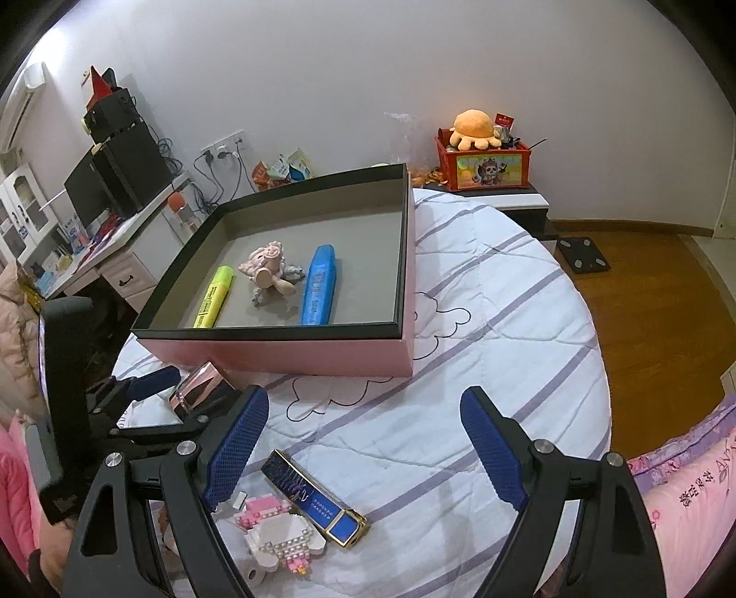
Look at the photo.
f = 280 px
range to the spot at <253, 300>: 0.273 m
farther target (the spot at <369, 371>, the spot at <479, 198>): The spot at <479, 198>
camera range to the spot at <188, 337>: 0.208 m
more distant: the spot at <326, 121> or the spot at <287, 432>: The spot at <326, 121>
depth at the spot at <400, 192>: 0.319 m
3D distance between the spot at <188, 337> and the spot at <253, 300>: 0.082 m
